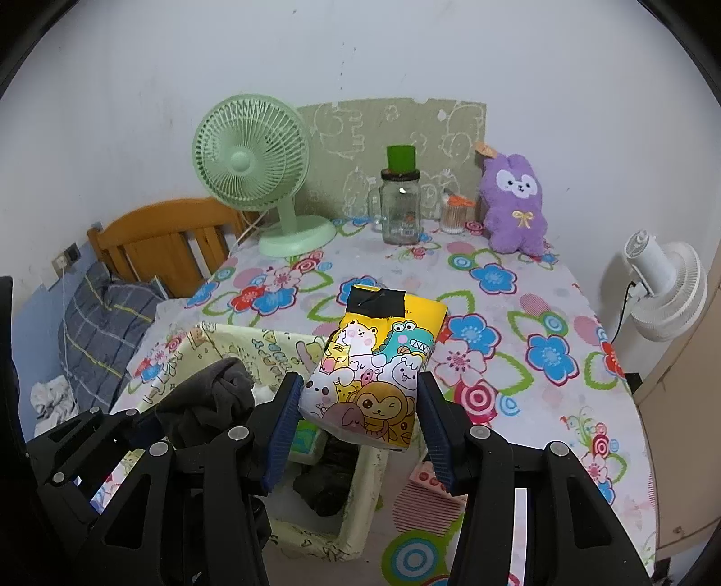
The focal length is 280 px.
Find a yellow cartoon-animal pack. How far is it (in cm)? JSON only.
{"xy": [374, 374], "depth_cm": 11.2}
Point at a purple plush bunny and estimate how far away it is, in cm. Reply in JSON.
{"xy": [516, 203], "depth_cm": 43.3}
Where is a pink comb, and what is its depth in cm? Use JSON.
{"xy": [426, 477], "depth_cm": 20.3}
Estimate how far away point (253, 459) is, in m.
0.07
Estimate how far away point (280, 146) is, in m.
0.36
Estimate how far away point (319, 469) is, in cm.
17.7
